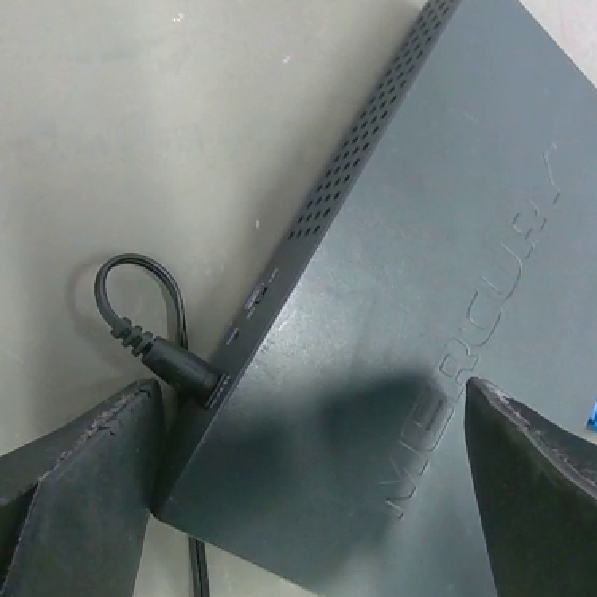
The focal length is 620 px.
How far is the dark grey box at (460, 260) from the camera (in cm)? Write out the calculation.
Actual span ≈ 15.4 cm
Endpoints: (307, 587), (560, 51)
Apparent span = √((560 − 307)² + (587 − 51)²) = 593 px
Depth = focal length × actual span / apparent span = 620 × 15.4 / 593 = 16.1 cm
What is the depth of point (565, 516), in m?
0.088
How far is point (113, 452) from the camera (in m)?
0.113
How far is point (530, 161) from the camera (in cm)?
16.7
